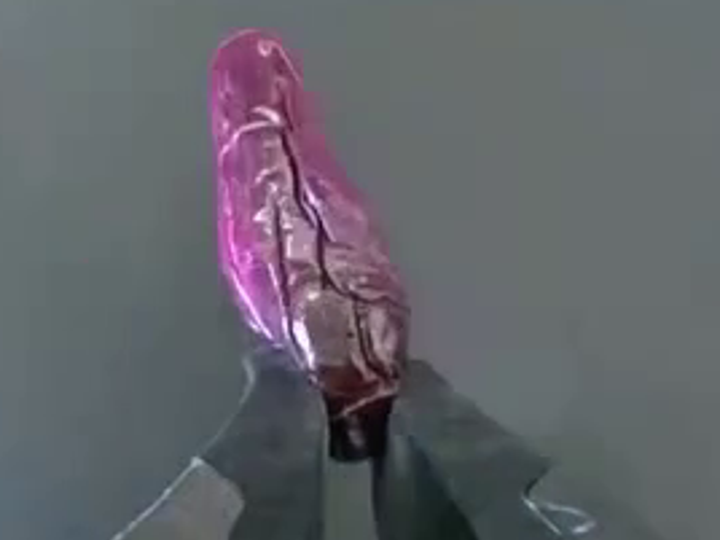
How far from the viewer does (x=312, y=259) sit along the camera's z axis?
11.1 centimetres

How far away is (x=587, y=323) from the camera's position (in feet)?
0.661

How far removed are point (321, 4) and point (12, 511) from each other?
5.47 inches

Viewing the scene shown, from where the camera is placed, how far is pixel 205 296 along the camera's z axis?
0.196 metres

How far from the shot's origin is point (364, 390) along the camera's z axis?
0.322 ft

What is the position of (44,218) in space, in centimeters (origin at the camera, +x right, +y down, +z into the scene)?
(-7.4, -1.2, 19.7)

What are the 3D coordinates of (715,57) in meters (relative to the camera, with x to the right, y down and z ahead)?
(0.085, -0.052, 0.218)

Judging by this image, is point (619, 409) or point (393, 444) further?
point (619, 409)

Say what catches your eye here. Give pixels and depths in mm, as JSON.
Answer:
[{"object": "tiny eggplant", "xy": [304, 221], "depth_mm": 114}]

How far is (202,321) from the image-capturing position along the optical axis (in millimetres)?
195

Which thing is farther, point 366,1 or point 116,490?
point 366,1

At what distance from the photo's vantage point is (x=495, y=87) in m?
0.213

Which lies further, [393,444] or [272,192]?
[272,192]

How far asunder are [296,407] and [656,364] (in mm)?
133

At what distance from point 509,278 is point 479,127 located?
37mm

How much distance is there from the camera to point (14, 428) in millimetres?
187

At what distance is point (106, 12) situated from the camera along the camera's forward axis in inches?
8.25
